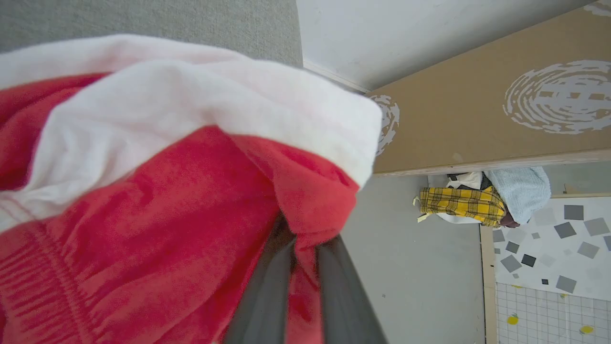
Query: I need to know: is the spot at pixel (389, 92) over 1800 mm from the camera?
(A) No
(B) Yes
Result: (A) No
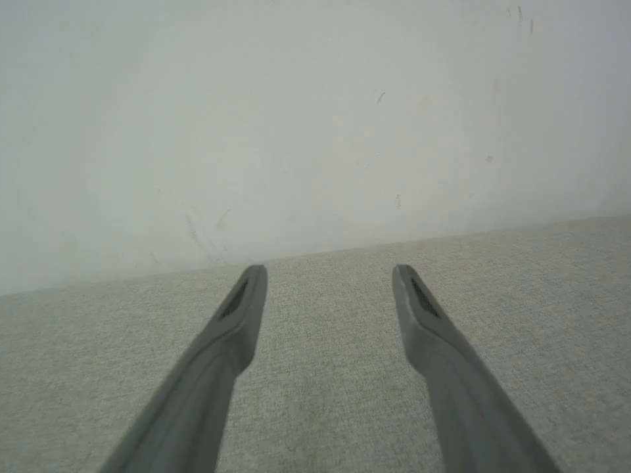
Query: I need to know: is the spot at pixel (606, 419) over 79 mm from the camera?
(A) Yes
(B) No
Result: (A) Yes
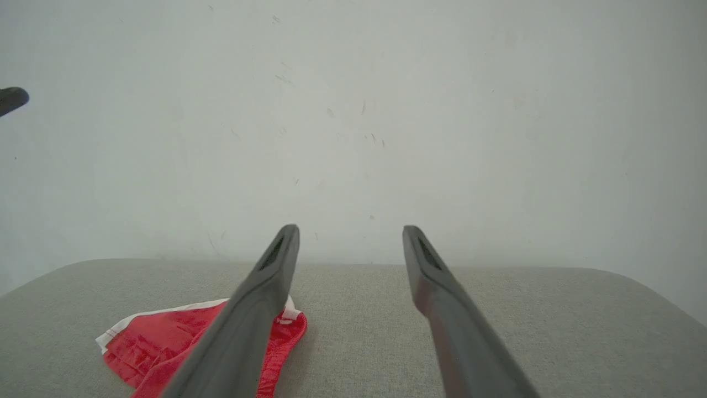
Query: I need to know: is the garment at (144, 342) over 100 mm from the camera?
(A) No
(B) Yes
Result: (B) Yes
